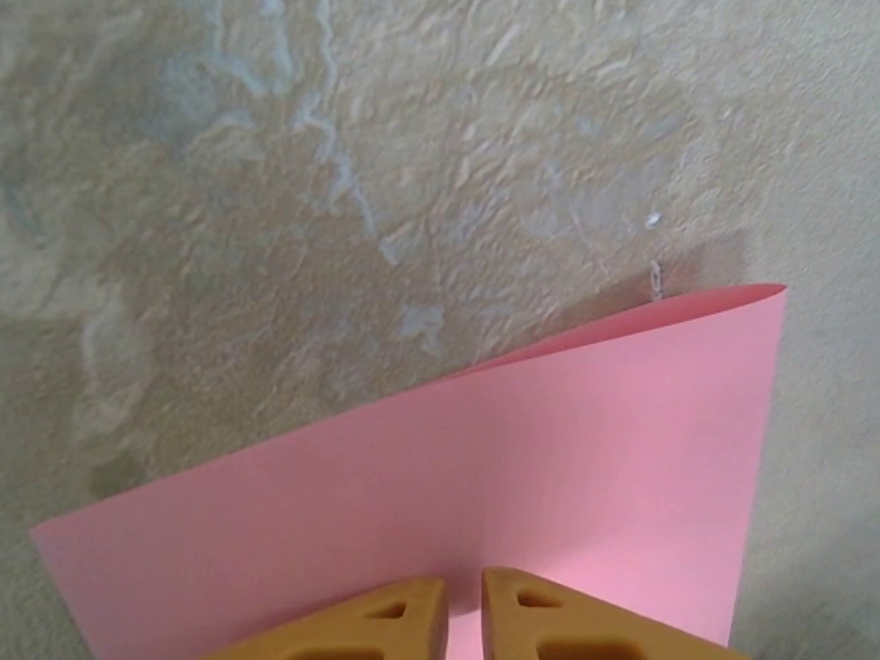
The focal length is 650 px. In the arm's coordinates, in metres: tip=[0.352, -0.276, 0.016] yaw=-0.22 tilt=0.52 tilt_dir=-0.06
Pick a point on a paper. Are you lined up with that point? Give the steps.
Paper: at (589, 449)
Going straight down, the gripper lands at: (455, 596)
Offset right in the picture ≈ 0.022 m
Offset up in the picture ≈ 0.019 m
Picture right, in the arm's axes = (cos(yaw), sin(yaw)) = (cos(-0.22), sin(-0.22)) = (0.976, -0.218)
Picture up, in the arm's axes = (-sin(yaw), cos(yaw)) = (0.218, 0.976)
Move = offset right × picture right + offset up × picture up = 0.022 × (0.976, -0.218) + 0.019 × (0.218, 0.976) = (0.026, 0.014) m
Goal = tip + move = (0.352, -0.276) + (0.026, 0.014) = (0.378, -0.262) m
Distance to move = √(0.026² + 0.014²) = 0.030 m
Lined up (within 0.02 m)? 0.030 ≥ 0.02, so no
